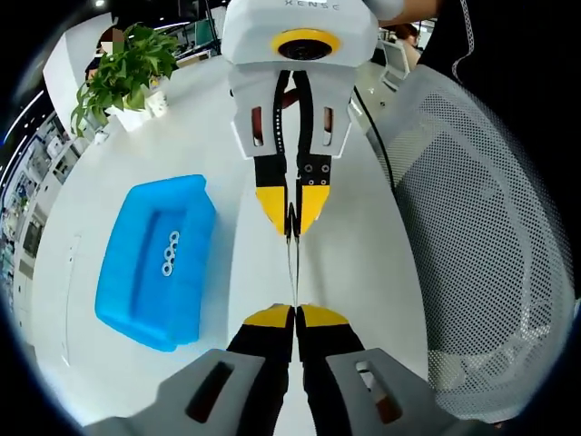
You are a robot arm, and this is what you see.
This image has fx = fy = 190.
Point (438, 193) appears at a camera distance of 19 centimetres.
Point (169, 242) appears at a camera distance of 19 centimetres.
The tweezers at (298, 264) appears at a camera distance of 17 centimetres.
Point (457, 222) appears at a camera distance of 16 centimetres.
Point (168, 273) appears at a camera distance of 17 centimetres.
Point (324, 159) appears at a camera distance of 13 centimetres.
